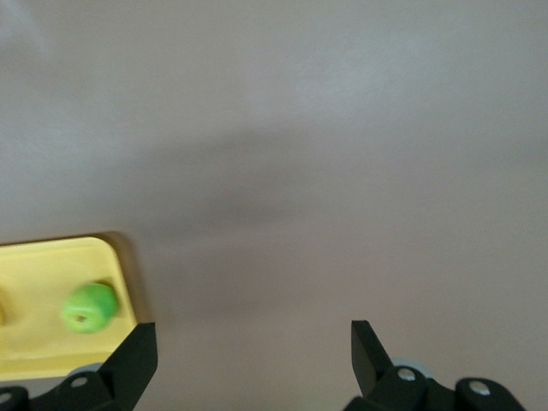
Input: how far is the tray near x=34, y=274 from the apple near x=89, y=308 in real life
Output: 15.3 cm
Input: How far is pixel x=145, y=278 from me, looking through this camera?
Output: 57.9 cm
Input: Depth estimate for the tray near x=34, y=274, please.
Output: 58.4 cm
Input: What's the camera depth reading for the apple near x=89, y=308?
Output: 52.2 cm
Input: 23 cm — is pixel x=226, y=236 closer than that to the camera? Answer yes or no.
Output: no
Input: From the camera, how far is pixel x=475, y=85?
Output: 46.0 cm
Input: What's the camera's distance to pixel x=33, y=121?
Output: 51.3 cm
